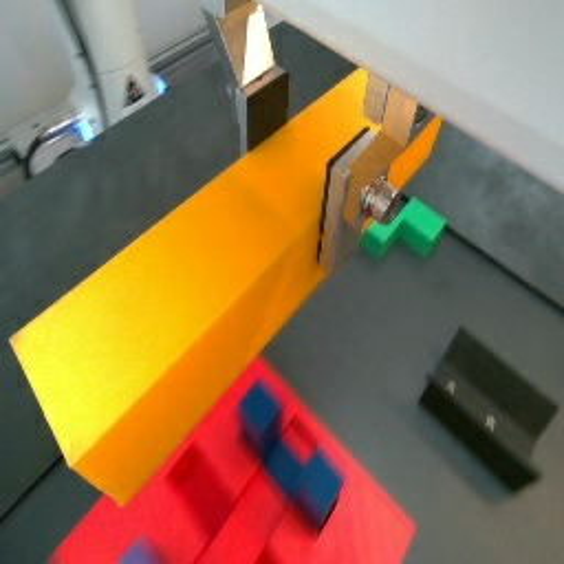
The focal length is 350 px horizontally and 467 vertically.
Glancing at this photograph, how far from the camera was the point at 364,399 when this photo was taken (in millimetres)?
425

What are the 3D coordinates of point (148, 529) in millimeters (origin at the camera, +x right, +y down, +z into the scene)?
(-114, 166, 309)

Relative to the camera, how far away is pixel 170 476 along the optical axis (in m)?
0.341

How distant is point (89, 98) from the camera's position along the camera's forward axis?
53.6 cm

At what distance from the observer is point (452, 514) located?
1.197ft

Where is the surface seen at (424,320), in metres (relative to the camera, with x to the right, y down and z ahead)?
(0.207, 0.038, 0.479)

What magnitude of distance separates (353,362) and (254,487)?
18.2cm

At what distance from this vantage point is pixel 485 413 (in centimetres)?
41.0

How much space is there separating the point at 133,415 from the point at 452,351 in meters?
0.429

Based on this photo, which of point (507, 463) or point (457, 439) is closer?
point (507, 463)

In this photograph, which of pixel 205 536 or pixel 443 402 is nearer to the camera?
pixel 205 536

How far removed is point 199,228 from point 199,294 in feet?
0.078

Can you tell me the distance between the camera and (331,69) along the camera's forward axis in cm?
59.1

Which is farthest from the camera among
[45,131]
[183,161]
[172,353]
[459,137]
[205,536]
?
[45,131]

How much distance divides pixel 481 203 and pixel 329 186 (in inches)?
19.86

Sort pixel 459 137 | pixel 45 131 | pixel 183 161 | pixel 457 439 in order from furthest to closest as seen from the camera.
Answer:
pixel 45 131
pixel 459 137
pixel 183 161
pixel 457 439

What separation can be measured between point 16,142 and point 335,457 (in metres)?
0.708

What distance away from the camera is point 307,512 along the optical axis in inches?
11.55

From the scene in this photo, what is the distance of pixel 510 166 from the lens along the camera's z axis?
49.8 centimetres

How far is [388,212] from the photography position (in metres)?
0.121

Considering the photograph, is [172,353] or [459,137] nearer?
[172,353]

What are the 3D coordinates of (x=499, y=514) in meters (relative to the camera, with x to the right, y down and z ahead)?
(0.239, 0.185, 0.365)

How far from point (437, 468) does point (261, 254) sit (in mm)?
360
